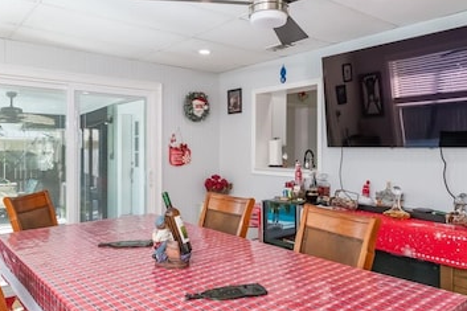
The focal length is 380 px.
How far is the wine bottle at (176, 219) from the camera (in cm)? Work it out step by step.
Edge pixels: (162, 192), (188, 254)
Physical span ≈ 29.5 cm
Apparent span = √((188 − 162)² + (254 − 192)²) = 67 px
Distance = focal length × physical span / apparent span = 380 × 29.5 / 67 = 167.3 cm
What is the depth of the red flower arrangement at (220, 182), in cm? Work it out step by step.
Edge pixels: (204, 182), (232, 185)
Physical span ≈ 36.5 cm
Apparent span = √((232 − 204)² + (185 − 182)²) = 28 px
Distance = focal length × physical span / apparent span = 380 × 36.5 / 28 = 495.4 cm
